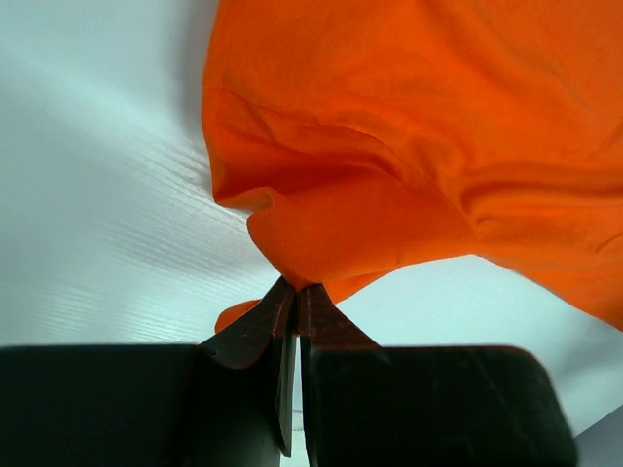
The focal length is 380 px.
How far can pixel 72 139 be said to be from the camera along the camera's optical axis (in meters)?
0.156

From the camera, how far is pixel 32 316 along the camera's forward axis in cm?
20.2

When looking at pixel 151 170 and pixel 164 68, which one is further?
pixel 151 170

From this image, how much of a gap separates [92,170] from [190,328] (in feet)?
0.369

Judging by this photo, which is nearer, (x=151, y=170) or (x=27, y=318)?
(x=151, y=170)

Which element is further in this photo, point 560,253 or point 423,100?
point 560,253

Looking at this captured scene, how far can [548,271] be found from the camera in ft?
0.976

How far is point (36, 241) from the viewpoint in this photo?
0.584 ft

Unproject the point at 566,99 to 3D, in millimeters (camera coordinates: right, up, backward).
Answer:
(144, 80, -216)

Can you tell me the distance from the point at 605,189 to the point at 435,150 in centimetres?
14.8

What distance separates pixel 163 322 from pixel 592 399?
0.566 meters

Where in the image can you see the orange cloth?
[321,243]

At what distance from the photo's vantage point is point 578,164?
0.821ft

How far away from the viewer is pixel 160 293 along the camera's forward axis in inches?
8.44

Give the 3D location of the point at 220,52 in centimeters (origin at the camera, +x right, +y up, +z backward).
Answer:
(-3.8, 7.5, -15.2)

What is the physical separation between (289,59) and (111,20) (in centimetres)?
6.8

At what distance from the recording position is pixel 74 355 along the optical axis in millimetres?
33

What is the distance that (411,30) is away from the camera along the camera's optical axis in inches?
6.72
